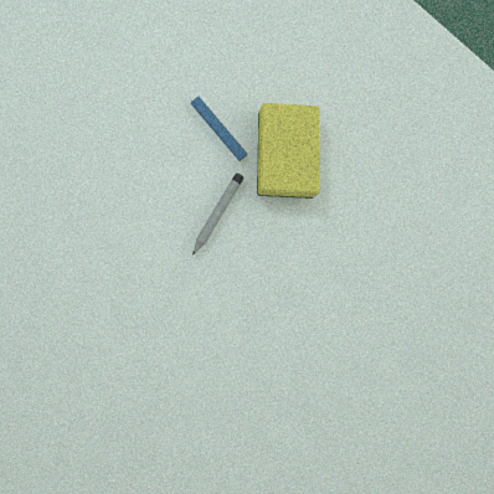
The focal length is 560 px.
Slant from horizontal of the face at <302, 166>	0 degrees
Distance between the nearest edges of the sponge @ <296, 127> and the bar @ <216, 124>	1.2 centimeters
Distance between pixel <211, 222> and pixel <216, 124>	11.3 centimeters
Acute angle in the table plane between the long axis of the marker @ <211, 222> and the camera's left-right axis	60 degrees
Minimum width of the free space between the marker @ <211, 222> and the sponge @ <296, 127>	1.5 centimeters
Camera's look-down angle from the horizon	79 degrees
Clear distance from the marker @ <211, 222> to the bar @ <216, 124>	1.5 centimeters
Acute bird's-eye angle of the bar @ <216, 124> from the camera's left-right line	50 degrees
